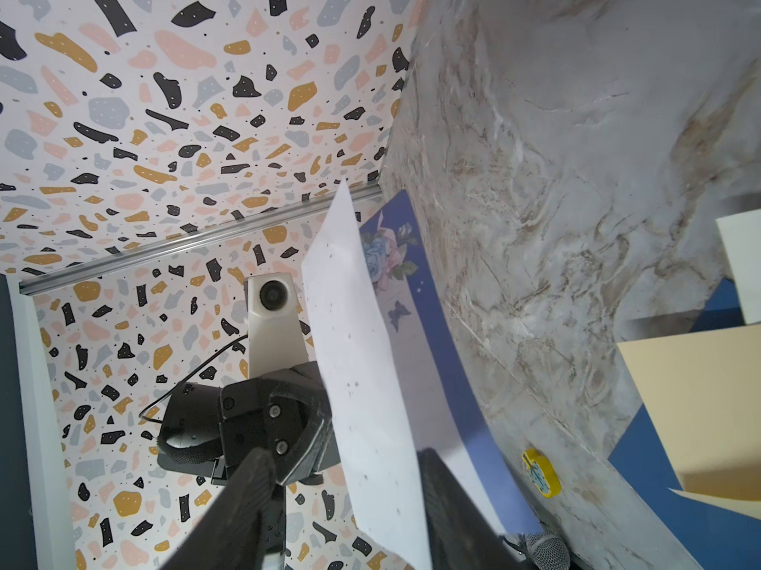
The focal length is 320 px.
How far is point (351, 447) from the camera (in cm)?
13.8
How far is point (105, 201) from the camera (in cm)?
63.5
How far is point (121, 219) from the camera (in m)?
0.701
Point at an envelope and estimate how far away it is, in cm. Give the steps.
Pixel: (720, 383)
Edges: (712, 330), (712, 504)
Apparent span = 504 − 330 = 174 px
Physical span ≈ 11.1 cm
Distance from the camera = focal length × physical span ÷ apparent span = 320 × 11.1 ÷ 174 = 20.4 cm
